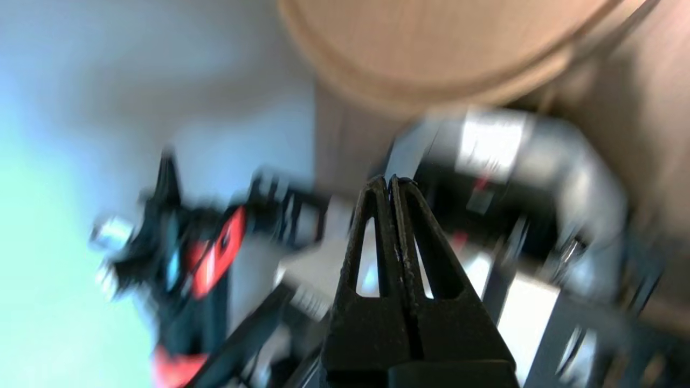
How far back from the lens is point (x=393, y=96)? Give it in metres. Approximately 0.371 m.
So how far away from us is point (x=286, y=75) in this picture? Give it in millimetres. Point (x=286, y=75) sits about 1069 mm away.
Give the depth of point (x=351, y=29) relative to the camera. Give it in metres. It's roughly 0.377 m from the lens.
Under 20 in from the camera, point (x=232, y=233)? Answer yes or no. No.
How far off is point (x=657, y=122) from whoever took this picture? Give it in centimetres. That's 65.2 cm.
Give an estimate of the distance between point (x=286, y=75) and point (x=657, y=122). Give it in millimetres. I'd say 909 mm.
